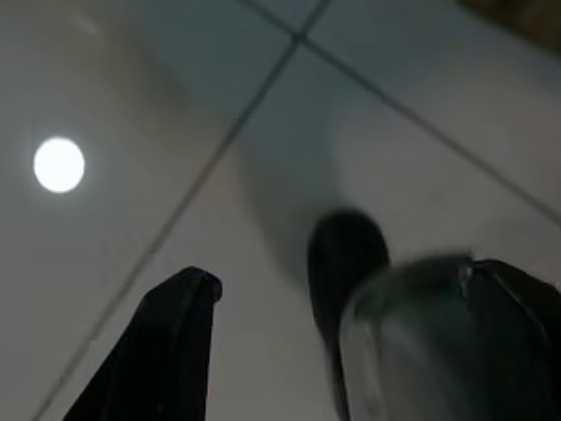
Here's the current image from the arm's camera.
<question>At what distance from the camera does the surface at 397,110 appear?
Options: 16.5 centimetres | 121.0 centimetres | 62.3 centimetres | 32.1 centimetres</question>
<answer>62.3 centimetres</answer>
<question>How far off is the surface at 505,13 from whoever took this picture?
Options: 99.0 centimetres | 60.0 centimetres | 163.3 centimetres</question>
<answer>60.0 centimetres</answer>
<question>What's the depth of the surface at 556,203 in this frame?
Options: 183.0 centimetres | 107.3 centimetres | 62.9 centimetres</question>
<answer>62.9 centimetres</answer>
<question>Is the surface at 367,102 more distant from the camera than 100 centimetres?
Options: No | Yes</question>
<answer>No</answer>
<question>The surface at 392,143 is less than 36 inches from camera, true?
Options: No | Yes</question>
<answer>Yes</answer>
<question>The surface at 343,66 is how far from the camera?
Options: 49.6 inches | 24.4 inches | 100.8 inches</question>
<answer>24.4 inches</answer>
